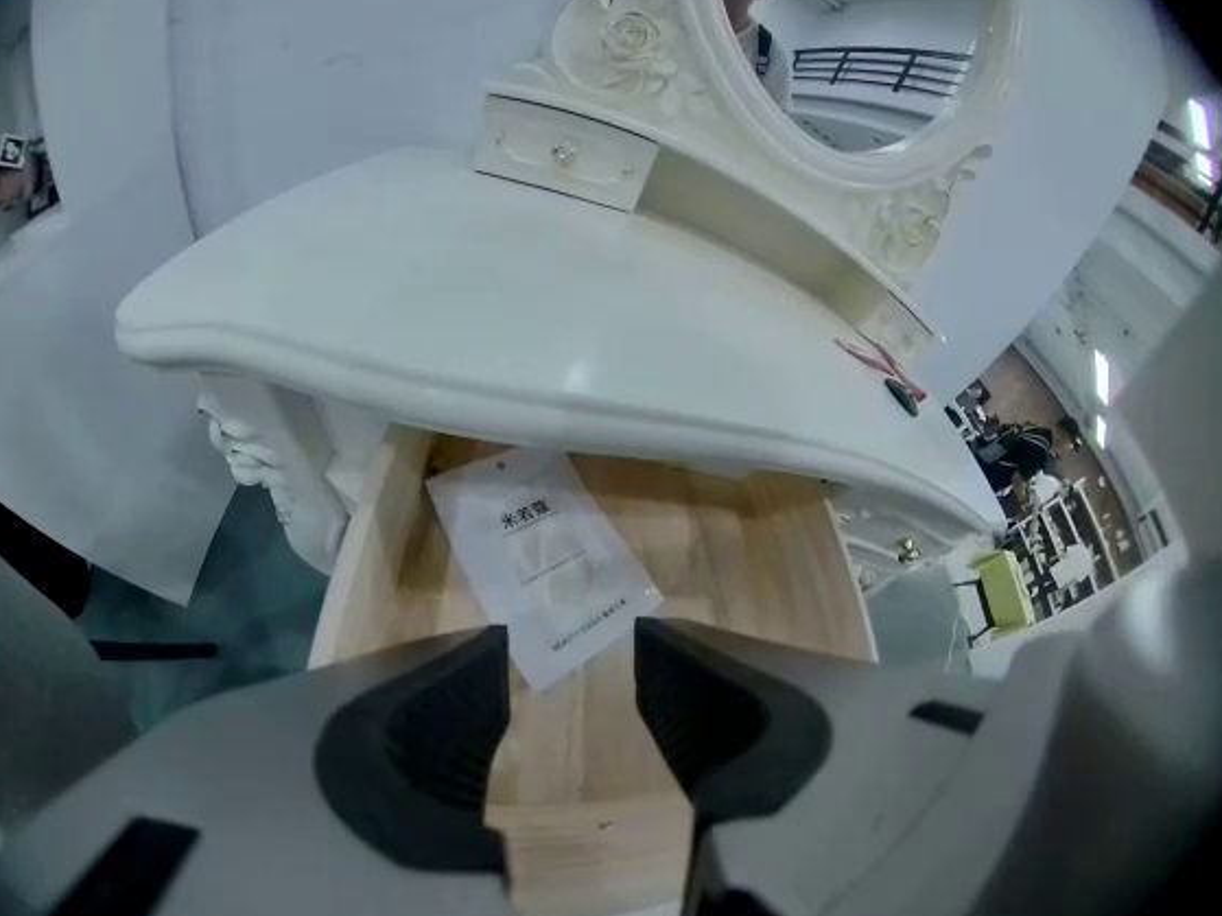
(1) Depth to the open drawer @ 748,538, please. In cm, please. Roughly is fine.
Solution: roughly 28 cm
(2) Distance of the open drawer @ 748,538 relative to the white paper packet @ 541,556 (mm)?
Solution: roughly 194 mm
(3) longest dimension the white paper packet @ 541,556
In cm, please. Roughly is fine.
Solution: roughly 16 cm
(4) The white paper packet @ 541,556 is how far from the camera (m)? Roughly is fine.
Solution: roughly 0.22 m
